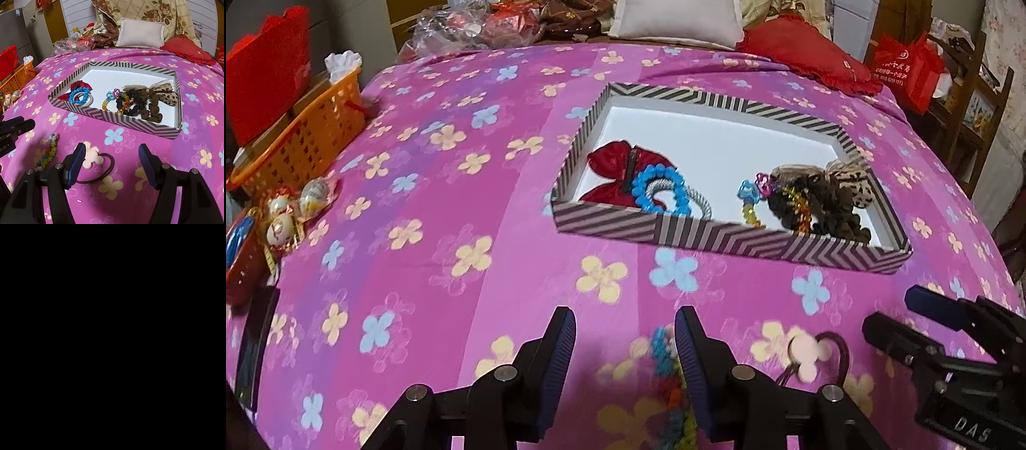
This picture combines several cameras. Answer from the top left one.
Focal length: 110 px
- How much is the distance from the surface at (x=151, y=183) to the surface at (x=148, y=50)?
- 57 cm
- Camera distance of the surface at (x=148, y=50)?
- 46 cm
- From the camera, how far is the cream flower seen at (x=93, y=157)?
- 16 cm
